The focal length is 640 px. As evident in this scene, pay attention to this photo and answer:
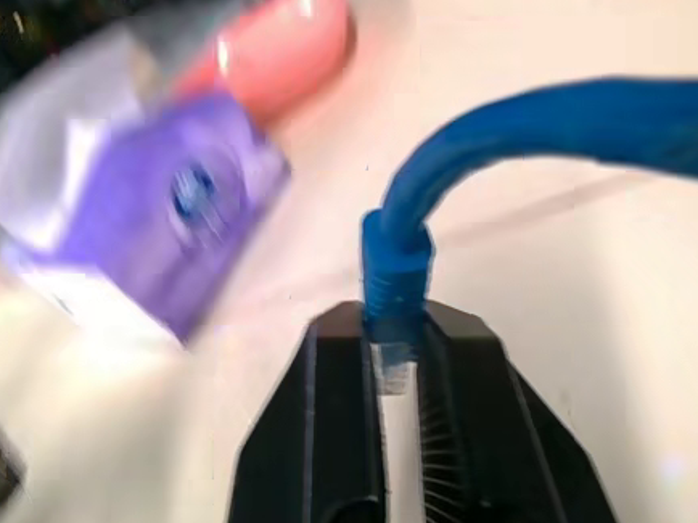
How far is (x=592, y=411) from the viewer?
168 mm

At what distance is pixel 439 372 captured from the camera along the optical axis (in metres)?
0.076

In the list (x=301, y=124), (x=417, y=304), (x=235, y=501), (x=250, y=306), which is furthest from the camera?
(x=301, y=124)

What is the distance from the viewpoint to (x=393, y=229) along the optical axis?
7.7cm

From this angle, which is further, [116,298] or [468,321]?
[116,298]

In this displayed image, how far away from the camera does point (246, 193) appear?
0.344 meters

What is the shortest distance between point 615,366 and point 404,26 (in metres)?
0.277

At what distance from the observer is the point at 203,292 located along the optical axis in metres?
0.310

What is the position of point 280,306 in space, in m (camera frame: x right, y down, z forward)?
(-0.030, 0.020, 0.273)

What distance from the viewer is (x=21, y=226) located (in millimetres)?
309

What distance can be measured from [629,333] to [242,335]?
6.18 inches

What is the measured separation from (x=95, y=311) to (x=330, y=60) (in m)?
0.212

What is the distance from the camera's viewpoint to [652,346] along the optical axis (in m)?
0.172

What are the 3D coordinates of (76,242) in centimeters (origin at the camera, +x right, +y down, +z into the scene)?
(-12.6, -0.9, 28.7)

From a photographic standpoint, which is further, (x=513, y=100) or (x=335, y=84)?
(x=335, y=84)

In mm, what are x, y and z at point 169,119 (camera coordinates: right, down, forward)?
(-94, -73, 329)

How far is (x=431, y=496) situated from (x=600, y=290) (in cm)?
13.7

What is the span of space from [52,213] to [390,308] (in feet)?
0.890

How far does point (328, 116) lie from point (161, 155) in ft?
0.338

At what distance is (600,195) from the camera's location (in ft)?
0.714

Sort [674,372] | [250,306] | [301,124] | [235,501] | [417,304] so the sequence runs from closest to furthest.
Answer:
[235,501], [417,304], [674,372], [250,306], [301,124]

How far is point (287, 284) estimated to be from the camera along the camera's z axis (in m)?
0.281

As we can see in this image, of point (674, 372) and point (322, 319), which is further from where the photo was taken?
point (674, 372)
